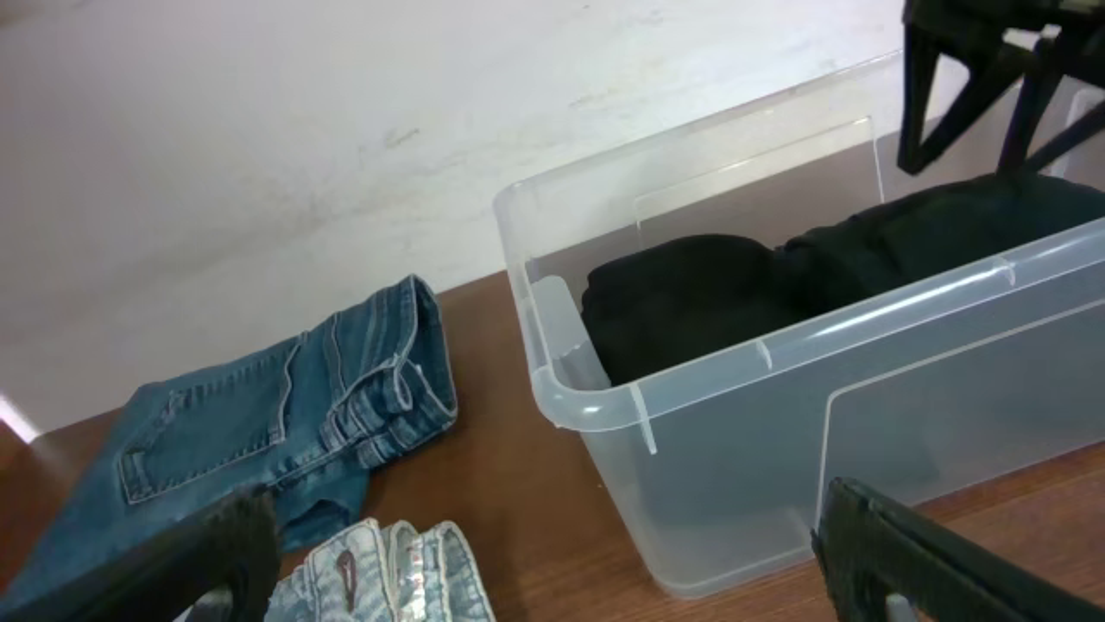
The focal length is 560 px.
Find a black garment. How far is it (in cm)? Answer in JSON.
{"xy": [681, 299], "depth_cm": 37.7}
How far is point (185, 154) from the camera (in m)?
0.547
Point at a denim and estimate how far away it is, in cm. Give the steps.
Position in the image: (285, 420)
Edge pixels: (39, 543), (449, 374)
Apparent size = √((449 − 39)² + (543 − 374)²) = 443 px
Actual size ≈ 30.8 cm
Depth = focal length × actual size ÷ apparent size = 560 × 30.8 ÷ 443 = 38.9 cm
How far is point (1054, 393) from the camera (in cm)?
22.5
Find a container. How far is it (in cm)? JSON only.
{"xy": [926, 389], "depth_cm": 20.8}
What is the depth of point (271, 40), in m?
0.513
